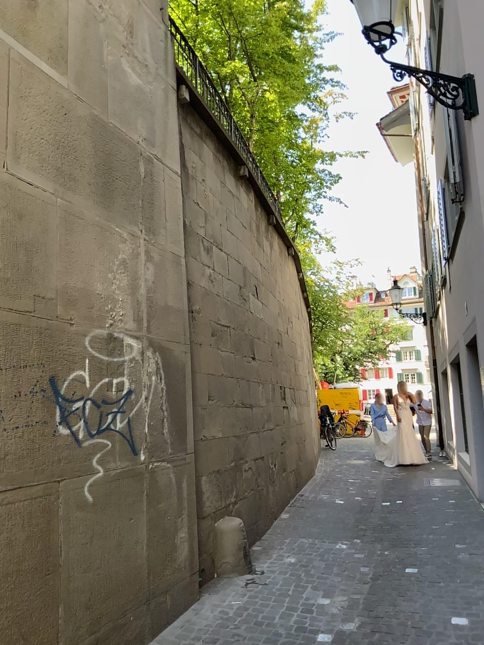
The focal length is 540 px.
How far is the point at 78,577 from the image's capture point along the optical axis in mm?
3018

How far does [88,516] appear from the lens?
3.15m

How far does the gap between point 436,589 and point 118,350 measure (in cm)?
306

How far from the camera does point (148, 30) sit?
4.59 meters

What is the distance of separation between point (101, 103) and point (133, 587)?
326 centimetres

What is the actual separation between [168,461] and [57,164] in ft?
7.38

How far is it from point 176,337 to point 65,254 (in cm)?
137

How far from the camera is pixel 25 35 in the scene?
10.3 feet

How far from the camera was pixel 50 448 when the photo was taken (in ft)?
9.61

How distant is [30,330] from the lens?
2885mm

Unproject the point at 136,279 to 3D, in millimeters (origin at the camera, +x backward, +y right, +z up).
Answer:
(-3896, -774, 297)

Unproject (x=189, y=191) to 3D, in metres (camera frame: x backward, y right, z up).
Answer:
(-4.94, -0.50, 1.19)

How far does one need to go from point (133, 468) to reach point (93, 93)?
2574mm

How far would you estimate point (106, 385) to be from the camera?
3428 mm

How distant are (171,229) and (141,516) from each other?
7.33 ft

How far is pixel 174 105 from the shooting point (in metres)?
4.84

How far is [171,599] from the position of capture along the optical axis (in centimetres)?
386

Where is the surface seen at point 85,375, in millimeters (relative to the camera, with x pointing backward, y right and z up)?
(-3256, -953, -332)
